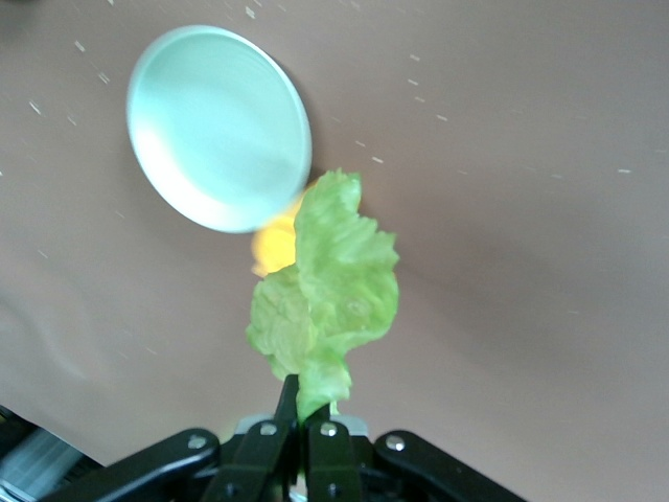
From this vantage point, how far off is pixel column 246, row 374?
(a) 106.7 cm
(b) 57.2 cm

(b)

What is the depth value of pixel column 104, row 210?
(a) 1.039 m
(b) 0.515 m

(b)

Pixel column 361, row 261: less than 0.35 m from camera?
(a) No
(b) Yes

(b)

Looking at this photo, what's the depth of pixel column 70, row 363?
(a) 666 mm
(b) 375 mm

(a)

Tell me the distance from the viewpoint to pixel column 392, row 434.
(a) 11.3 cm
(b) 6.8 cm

(a)

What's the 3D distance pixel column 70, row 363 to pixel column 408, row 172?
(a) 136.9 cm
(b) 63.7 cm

(b)

